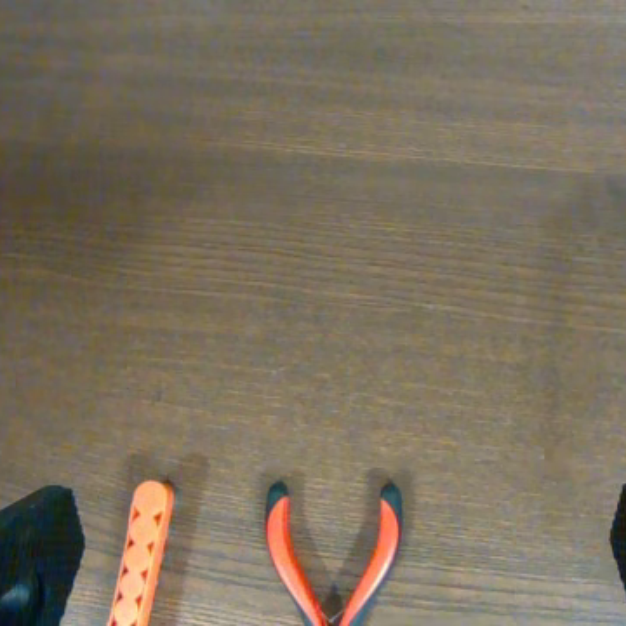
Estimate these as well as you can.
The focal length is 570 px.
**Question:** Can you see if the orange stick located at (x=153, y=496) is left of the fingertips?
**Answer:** Yes

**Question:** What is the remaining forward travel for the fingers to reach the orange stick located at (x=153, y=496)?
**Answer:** Looks like 15.8 centimeters.

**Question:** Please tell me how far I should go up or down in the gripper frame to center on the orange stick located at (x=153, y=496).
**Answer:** The gripper should go 15.0 centimeters down.

